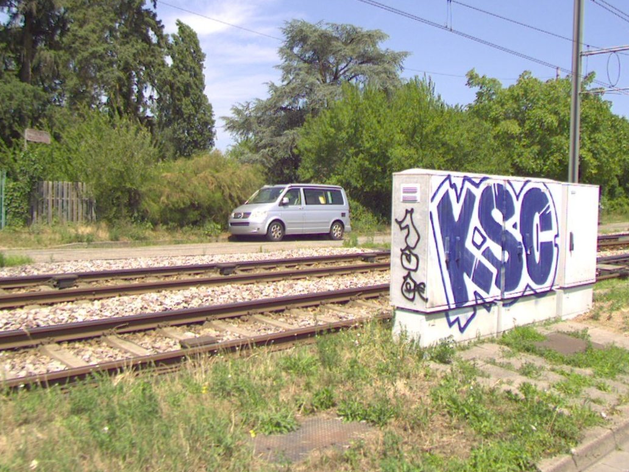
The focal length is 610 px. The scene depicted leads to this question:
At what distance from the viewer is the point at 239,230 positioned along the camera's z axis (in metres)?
19.9

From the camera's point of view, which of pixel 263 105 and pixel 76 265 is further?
pixel 263 105

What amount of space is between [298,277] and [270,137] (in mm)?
34542

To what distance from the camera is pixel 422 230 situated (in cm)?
491

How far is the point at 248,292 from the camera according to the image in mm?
8566

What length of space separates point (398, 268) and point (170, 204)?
598 inches

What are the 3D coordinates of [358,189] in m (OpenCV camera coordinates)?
(1.95, -2.07, 27.83)

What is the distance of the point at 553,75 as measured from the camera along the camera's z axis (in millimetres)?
43939

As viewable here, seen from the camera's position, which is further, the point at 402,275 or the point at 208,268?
the point at 208,268

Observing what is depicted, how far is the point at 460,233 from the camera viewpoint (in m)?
5.16

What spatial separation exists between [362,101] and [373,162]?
3.07m

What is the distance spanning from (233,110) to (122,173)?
109ft

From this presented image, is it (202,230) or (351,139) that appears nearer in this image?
(202,230)

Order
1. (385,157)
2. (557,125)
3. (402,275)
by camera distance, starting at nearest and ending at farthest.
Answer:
1. (402,275)
2. (385,157)
3. (557,125)

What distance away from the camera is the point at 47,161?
1850 centimetres

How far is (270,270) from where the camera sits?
10482 mm

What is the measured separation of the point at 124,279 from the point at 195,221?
1232 cm

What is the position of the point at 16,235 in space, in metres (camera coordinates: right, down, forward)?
(-8.69, 0.01, 16.97)

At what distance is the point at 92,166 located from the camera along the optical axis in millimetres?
18051

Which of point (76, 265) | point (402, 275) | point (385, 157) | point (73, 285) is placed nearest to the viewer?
point (402, 275)

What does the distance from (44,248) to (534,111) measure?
110ft

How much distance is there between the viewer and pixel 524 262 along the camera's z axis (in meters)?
5.94

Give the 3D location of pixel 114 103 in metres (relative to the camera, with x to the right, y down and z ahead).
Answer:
(-6.65, -4.22, 19.42)
